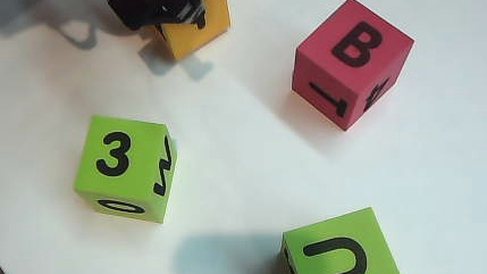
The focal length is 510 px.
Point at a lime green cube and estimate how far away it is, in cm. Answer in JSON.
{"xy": [125, 176], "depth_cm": 31.7}
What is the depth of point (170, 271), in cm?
34.7
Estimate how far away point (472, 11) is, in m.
0.374
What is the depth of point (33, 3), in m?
0.428
